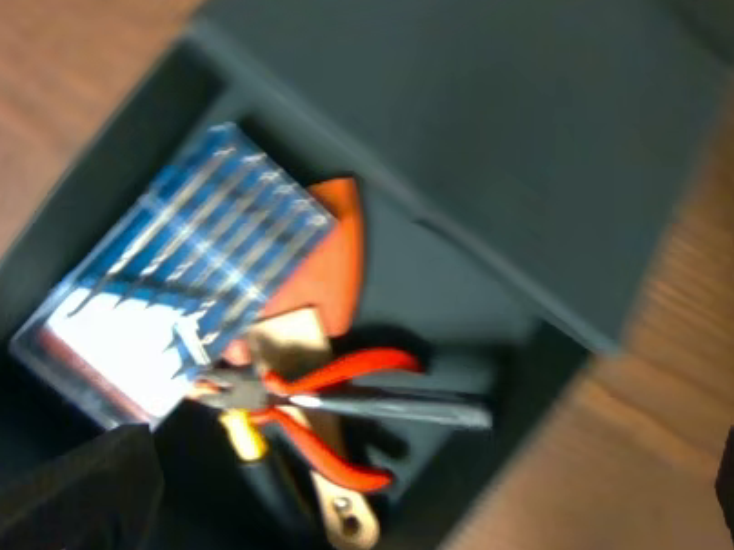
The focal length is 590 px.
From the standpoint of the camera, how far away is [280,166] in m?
0.287

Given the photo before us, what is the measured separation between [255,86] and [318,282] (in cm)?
10.2

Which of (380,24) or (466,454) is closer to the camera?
(380,24)

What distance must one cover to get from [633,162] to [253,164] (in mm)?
169

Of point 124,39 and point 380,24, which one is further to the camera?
point 124,39

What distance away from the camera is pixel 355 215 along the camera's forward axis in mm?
280

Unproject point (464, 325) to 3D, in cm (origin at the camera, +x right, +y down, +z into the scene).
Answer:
(5.0, 2.6, 30.0)

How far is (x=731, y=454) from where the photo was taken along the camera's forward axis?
0.087 meters

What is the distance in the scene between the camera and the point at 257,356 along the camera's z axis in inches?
11.21

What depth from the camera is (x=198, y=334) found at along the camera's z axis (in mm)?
272

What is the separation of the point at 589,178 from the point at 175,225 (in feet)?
0.589

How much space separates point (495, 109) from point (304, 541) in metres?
0.223

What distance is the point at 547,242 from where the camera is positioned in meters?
0.223

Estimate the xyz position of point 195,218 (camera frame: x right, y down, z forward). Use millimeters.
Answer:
(-74, -25, 268)

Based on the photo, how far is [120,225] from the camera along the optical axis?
0.878 ft

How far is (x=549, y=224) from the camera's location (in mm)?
226

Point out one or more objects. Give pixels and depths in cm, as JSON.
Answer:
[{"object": "container", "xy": [458, 133], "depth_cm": 22.3}]

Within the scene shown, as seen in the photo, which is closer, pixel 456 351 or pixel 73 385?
pixel 73 385
